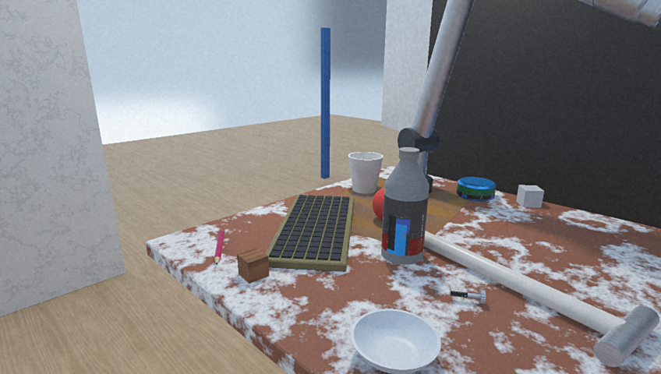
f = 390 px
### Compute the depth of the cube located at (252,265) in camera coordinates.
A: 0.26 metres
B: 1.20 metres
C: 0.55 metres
C

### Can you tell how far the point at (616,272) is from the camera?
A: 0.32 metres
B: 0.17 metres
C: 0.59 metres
C

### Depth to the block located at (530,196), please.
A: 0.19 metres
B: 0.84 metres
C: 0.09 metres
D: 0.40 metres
B

